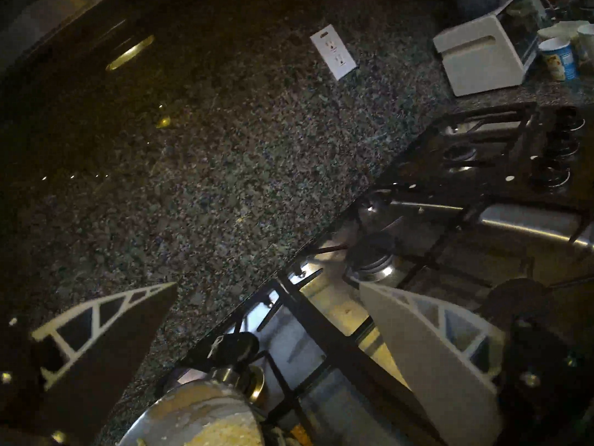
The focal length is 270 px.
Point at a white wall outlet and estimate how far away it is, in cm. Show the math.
Pixel: (327, 41)
Edge pixels: (320, 30), (347, 73)
Size in the image = sqrt((347 - 320)^2 + (73 - 30)^2) = 51 px
Actual size: about 11.1 cm
Depth = focal length * actual size / size in the image = 270 * 11.1 / 51 = 58.8 cm
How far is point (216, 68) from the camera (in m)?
0.493
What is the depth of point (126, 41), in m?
0.433
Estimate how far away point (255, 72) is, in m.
0.519
